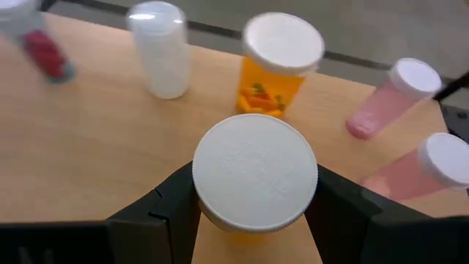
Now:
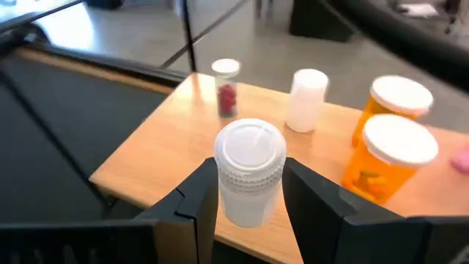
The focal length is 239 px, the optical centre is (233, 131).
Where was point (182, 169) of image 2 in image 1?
out of view
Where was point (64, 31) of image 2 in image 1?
out of view
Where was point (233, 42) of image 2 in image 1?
out of view
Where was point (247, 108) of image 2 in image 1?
[94, 64]
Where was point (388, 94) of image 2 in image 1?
[266, 43]
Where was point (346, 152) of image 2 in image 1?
hidden
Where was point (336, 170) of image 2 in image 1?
hidden
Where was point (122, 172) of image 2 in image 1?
out of view
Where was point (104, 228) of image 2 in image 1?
on the gripper
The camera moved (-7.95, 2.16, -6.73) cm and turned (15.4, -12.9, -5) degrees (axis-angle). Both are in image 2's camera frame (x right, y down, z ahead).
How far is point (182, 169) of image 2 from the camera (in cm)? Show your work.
In image 1: out of view, so can't triangulate
Estimated depth ≈ 22.7 cm
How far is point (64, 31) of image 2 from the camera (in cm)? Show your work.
In image 1: out of view, so can't triangulate
Estimated depth ≈ 261.1 cm
